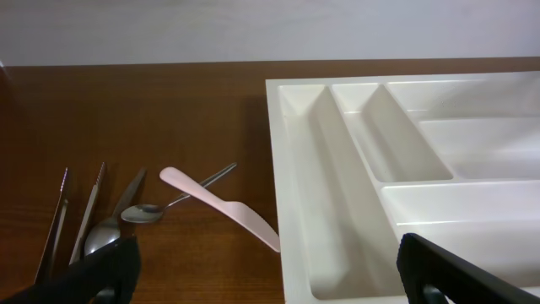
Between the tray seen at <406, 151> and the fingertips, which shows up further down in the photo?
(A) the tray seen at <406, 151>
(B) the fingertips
B
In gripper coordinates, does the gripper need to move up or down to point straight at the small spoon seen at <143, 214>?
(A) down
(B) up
A
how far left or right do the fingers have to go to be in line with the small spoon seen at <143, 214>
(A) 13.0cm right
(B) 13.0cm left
B
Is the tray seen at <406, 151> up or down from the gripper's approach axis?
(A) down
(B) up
A
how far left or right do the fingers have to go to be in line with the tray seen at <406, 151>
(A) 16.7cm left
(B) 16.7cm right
B
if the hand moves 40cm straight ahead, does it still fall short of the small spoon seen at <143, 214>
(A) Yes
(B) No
B
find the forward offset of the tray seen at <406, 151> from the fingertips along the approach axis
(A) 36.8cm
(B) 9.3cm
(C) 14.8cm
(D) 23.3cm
D
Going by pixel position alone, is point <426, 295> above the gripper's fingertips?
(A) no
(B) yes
A
